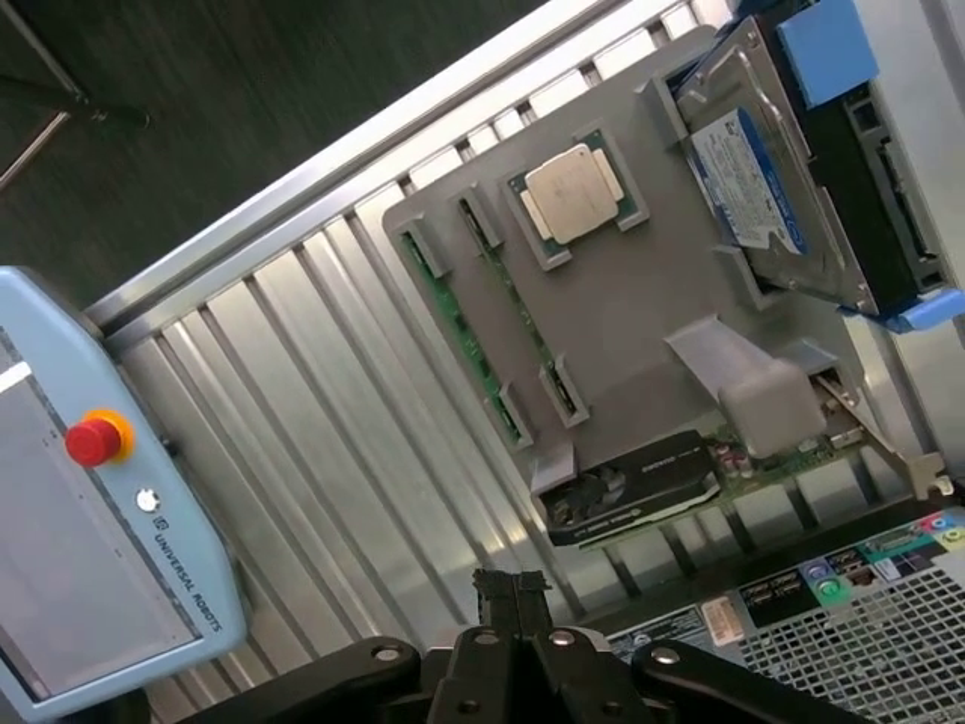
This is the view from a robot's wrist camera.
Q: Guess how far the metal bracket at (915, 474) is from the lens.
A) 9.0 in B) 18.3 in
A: A) 9.0 in
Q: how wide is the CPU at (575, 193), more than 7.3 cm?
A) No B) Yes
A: A) No
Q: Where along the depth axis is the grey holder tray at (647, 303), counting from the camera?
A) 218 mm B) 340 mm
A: B) 340 mm
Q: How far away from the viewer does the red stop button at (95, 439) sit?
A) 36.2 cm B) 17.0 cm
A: A) 36.2 cm
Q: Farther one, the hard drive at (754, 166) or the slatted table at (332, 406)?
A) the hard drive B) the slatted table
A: B) the slatted table
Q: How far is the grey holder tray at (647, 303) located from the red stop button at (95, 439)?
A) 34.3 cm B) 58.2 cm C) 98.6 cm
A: A) 34.3 cm
